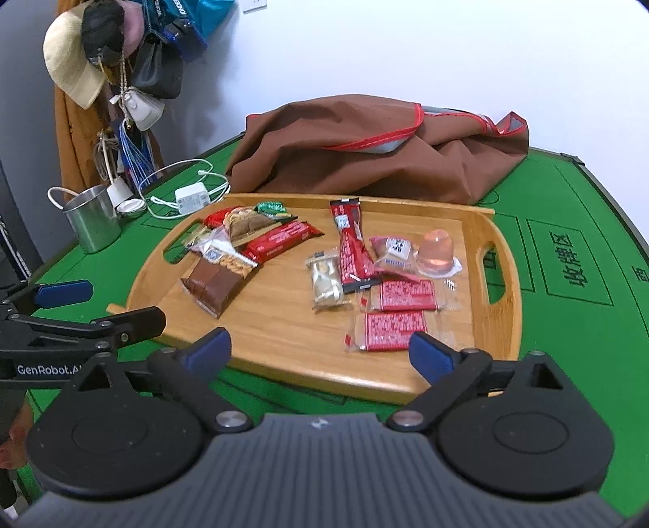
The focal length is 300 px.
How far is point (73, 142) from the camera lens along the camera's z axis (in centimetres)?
69.6

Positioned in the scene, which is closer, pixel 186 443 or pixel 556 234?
pixel 186 443

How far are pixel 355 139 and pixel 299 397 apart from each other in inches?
11.43

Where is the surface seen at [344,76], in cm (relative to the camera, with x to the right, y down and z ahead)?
(6.9, -49.9, 72.2)

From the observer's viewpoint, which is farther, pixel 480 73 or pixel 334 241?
pixel 480 73

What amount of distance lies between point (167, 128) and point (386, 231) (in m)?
1.146

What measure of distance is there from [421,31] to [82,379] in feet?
2.787

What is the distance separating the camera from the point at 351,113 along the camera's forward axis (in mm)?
393

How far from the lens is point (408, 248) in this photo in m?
0.273

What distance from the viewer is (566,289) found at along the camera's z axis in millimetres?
242

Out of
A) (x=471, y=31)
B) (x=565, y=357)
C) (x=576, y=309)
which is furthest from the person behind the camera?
(x=471, y=31)

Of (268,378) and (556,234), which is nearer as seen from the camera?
(268,378)

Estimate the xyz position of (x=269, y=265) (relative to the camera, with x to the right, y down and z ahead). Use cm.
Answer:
(-5.2, 0.7, 31.3)

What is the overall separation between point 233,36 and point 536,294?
102.4 centimetres

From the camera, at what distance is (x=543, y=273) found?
26.8 cm

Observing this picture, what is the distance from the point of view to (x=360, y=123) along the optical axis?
1.267 feet

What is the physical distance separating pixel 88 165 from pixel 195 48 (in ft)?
1.742

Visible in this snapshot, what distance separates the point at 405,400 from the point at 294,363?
0.254 ft

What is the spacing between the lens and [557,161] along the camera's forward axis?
541mm

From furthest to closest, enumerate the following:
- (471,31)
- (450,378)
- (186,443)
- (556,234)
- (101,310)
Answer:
(471,31), (556,234), (101,310), (450,378), (186,443)

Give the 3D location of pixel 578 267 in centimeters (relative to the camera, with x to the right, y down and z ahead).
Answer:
(31.0, 1.0, 26.3)

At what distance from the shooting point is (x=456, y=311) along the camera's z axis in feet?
0.767

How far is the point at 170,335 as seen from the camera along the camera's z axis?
22.3 centimetres
